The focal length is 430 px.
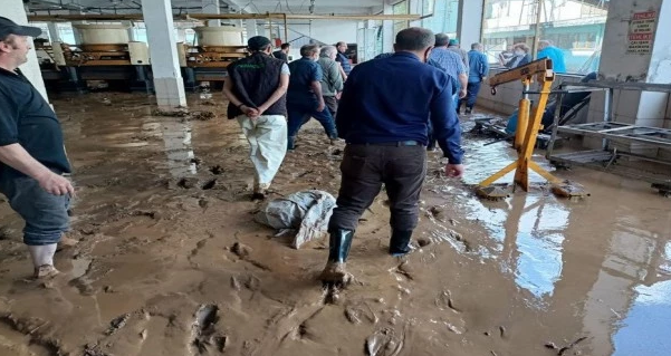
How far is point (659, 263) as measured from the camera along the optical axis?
113 inches

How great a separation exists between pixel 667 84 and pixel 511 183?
80.7 inches

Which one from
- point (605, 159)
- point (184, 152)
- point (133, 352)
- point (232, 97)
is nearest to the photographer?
point (133, 352)

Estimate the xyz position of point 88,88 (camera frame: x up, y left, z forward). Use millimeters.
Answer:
(2958, 8150, 14302)

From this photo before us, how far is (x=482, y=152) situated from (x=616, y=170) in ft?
5.78

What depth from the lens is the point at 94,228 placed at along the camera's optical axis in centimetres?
347

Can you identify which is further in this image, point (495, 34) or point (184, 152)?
point (495, 34)

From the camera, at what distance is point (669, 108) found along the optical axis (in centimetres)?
506

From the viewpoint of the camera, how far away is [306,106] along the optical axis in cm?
559

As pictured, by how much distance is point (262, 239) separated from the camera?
3251 mm

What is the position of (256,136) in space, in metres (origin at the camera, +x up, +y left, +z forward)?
(0.40, 0.76, 4.11)

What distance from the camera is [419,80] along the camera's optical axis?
7.75 feet

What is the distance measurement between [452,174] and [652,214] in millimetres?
2266

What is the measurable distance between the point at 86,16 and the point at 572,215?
14622 mm

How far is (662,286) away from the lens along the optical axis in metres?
2.60

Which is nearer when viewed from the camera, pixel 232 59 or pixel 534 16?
pixel 534 16

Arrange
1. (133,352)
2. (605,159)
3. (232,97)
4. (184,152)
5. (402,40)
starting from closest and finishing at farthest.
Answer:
1. (133,352)
2. (402,40)
3. (232,97)
4. (605,159)
5. (184,152)

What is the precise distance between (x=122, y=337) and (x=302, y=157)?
3.73 meters

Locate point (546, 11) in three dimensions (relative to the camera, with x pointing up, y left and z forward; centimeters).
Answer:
(352, -447, 891)

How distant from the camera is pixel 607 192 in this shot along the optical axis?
427 centimetres

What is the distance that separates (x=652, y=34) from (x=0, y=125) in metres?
6.14

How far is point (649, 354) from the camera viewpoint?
6.67 ft

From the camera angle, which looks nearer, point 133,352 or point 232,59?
point 133,352
